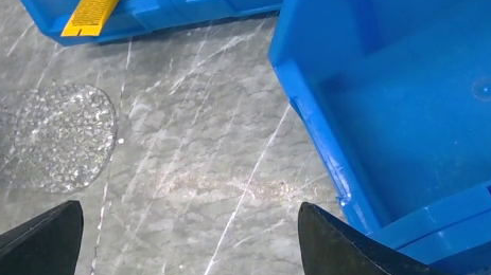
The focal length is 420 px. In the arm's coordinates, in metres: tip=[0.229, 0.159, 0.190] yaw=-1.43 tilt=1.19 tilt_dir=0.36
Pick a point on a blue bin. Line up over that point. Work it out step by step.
Blue bin: at (403, 46)
Going straight down, the gripper lands at: (316, 241)
Gap right in the image ≈ 0.073 m
Gap up in the image ≈ 0.139 m
Image right, in the arm's axes = (cos(yaw), sin(yaw)) = (cos(-1.43), sin(-1.43)) = (0.140, -0.990)
Image up, in the arm's axes = (-sin(yaw), cos(yaw)) = (0.990, 0.140)
Move = gap right * image right + gap up * image up = 0.073 * (0.140, -0.990) + 0.139 * (0.990, 0.140) = (0.148, -0.053) m
Target = tip + move = (0.229, 0.159) + (0.148, -0.053) = (0.377, 0.106) m
Length of the move = sqrt(0.148^2 + (-0.053)^2) = 0.157 m
Lined up before moving (within 0.02 m)? 0.157 >= 0.02, so no
